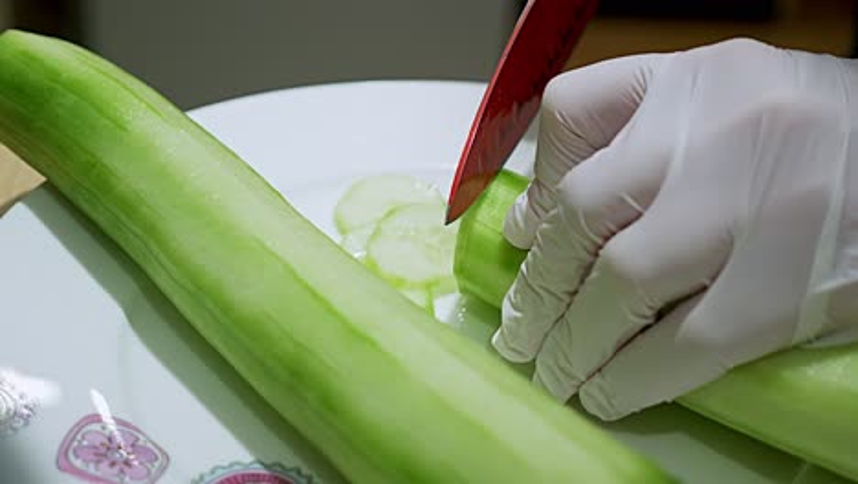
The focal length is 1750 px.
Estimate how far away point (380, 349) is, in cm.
52.2
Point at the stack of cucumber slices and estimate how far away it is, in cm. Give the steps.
Pixel: (400, 233)
Edge pixels: (356, 182), (448, 292)
Apparent size = √((448 - 356)² + (292 - 182)²) = 143 px
Physical size ≈ 5.2 cm
Distance = focal length · physical size / apparent size = 1750 · 5.2 / 143 = 63.6 cm
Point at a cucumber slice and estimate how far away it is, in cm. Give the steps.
Pixel: (380, 200)
Edge pixels: (334, 215), (433, 186)
Apparent size = √((433 - 334)² + (215 - 186)²) = 103 px
Physical size ≈ 3.9 cm
Distance = focal length · physical size / apparent size = 1750 · 3.9 / 103 = 66.3 cm
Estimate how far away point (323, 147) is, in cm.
68.6
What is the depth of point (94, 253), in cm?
62.1
